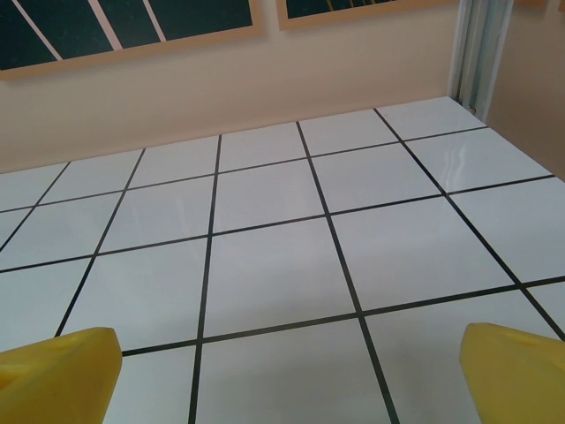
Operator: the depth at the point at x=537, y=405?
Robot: Around 6.7 centimetres
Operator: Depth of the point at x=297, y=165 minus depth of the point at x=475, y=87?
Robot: Around -8.3 centimetres
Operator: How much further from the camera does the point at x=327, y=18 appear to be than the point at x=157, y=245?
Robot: Around 12.3 centimetres
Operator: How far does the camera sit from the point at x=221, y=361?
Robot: Around 20.1 centimetres
